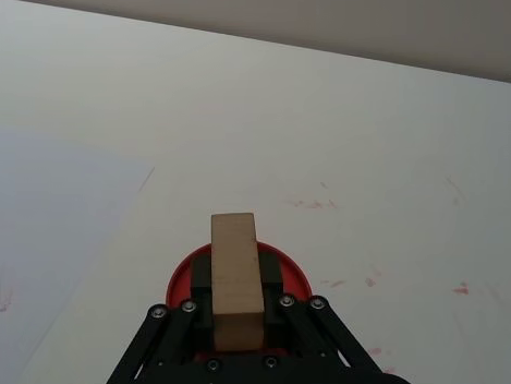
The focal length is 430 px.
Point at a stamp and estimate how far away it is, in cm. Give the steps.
Location: (233, 241)
Edges: (212, 283), (262, 281)
Size in pixels = √((262 - 212)² + (283 - 281)²) = 50 px
True size ≈ 1.7 cm
Depth = focal length · true size / size in pixels = 430 · 1.7 / 50 = 14.6 cm
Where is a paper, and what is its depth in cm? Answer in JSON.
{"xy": [7, 210], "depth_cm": 24.5}
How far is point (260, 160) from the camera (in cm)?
27.6
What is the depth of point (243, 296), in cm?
14.6
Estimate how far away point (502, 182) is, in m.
0.267
